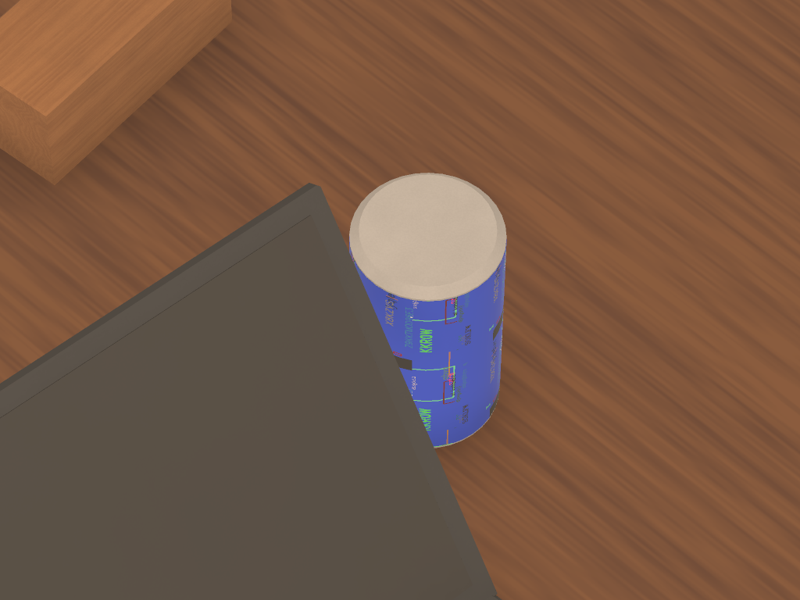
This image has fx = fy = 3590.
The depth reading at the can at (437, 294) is 149 cm.
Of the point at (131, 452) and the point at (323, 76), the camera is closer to the point at (131, 452).
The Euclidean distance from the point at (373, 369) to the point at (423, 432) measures 4 cm.
